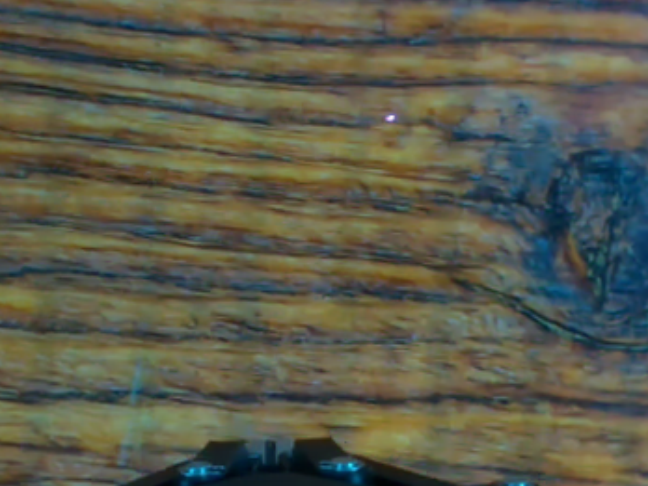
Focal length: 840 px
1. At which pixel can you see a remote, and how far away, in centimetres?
I can't find the remote in this picture.
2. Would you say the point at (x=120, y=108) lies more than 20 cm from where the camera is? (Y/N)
Y
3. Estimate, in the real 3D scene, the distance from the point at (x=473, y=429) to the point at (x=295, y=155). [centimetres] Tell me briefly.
Roughly 13.4 cm.
